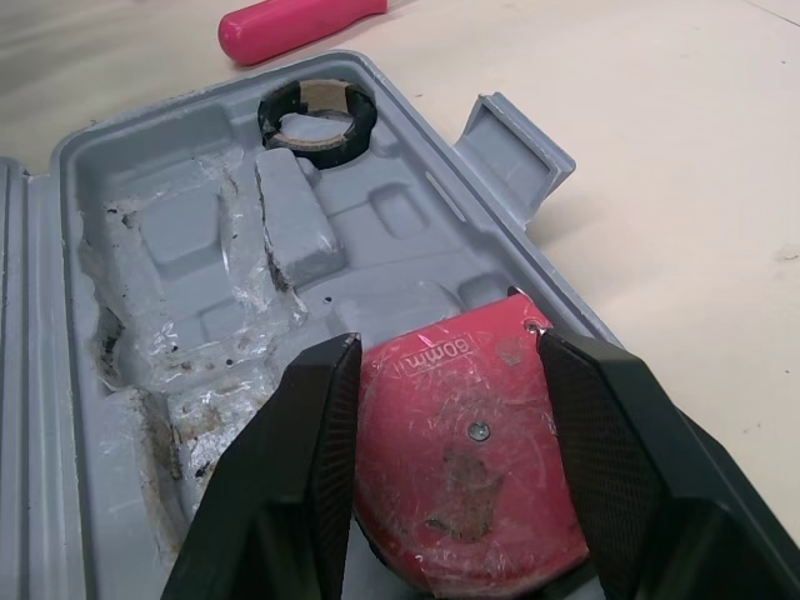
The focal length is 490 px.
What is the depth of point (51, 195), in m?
0.164
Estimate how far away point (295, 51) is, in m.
0.247
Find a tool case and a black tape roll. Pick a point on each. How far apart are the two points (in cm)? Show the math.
Tool case: pixel (179, 256), depth ≈ 16.2 cm
Black tape roll: pixel (313, 96), depth ≈ 19.8 cm
Offset in the image plane ≈ 7.8 cm
Depth offset = 19.8 - 16.2 = 3.6 cm
Straight-line distance = √(offset in the image plane² + depth offset²) = √(7.8² + 3.6²) = 8.6 cm
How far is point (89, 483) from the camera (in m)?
0.110
